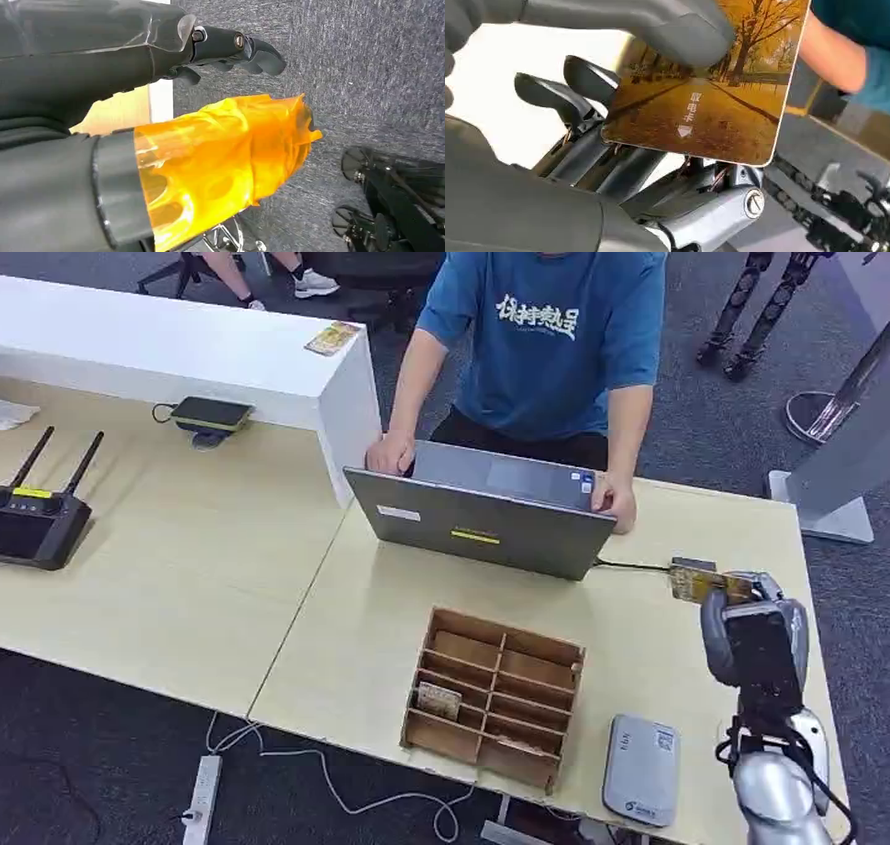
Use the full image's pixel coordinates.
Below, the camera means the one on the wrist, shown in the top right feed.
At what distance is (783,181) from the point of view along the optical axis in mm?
2497

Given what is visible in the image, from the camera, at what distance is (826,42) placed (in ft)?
1.863

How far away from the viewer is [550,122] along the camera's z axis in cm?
38.5

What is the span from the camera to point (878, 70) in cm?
61.3

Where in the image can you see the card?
(761,59)
